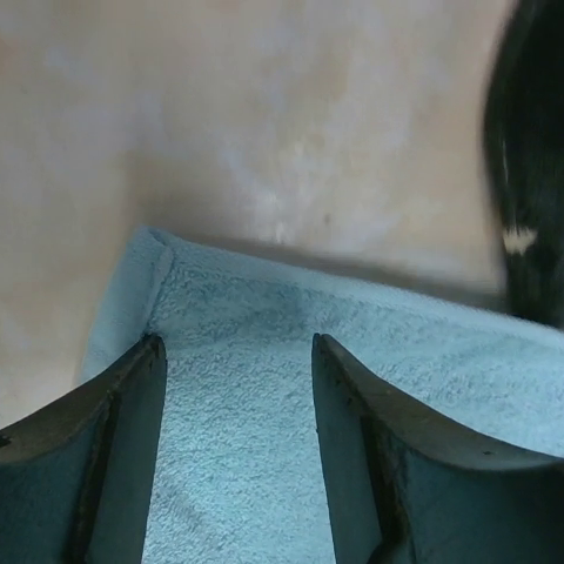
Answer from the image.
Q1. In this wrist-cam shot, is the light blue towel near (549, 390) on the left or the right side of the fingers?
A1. Right

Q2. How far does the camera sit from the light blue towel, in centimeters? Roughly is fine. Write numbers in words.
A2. Nineteen centimetres

